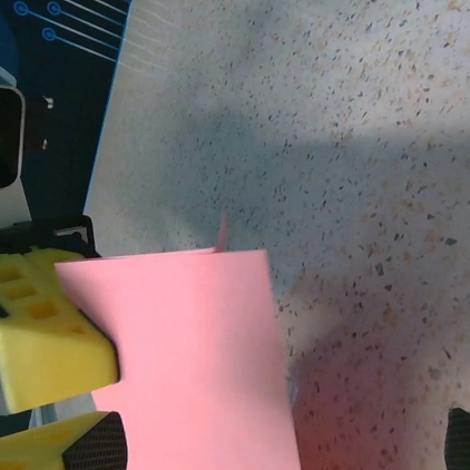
Quick one: depth of the thin pink paper sheet near column 201, row 398?
1: 340 mm 2: 122 mm 3: 204 mm
Answer: 2
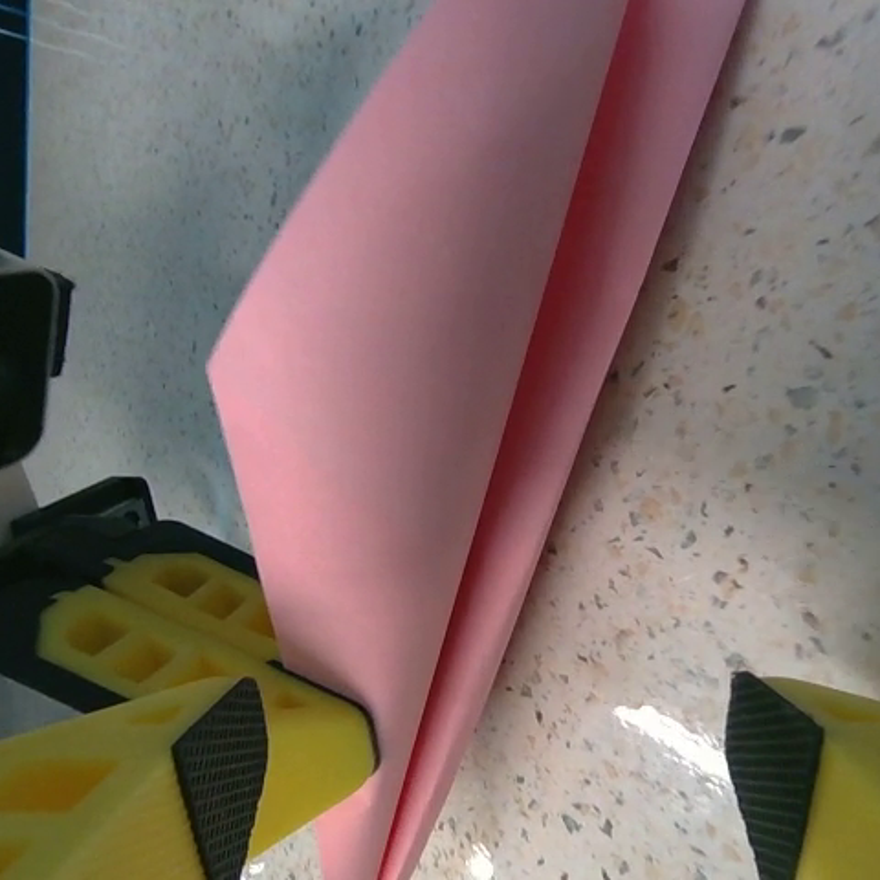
Quick one: depth of the thin pink paper sheet near column 413, row 356?
1: 102 mm 2: 189 mm
Answer: 1
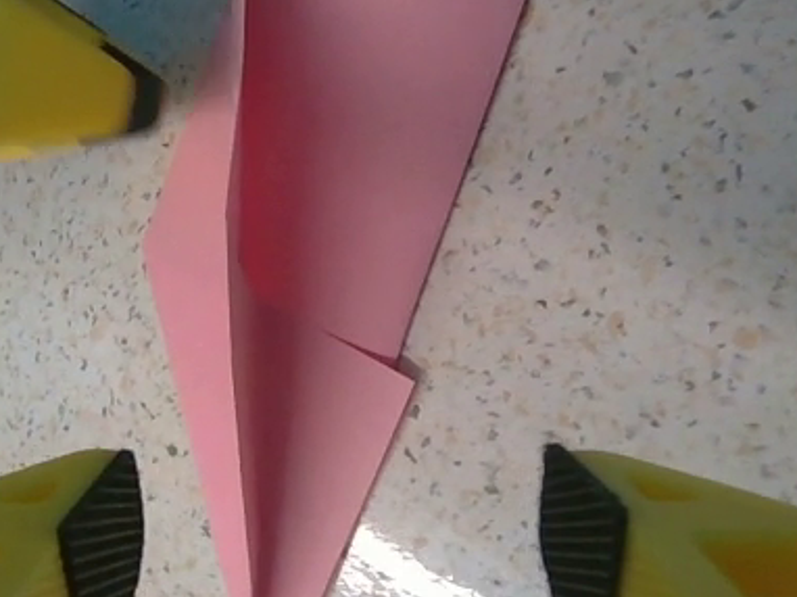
Quick one: depth of the paper near column 357, row 59?
1: 352 mm 2: 214 mm
Answer: 2
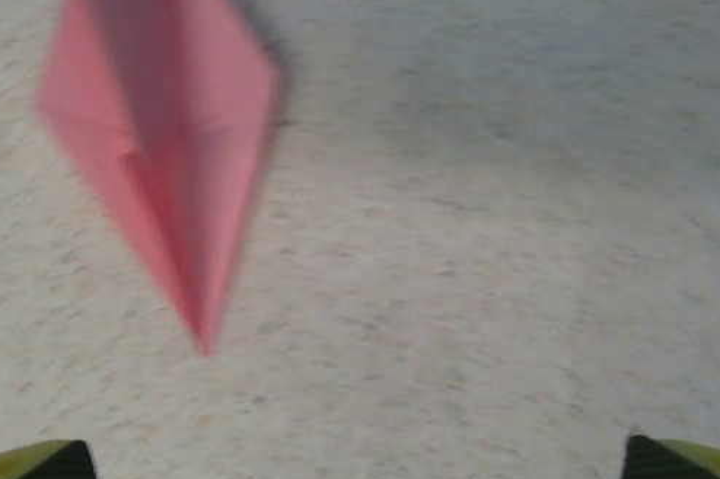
Quick one: depth of the paper plane near column 161, row 85?
1: 140 mm 2: 257 mm 3: 472 mm
Answer: 2
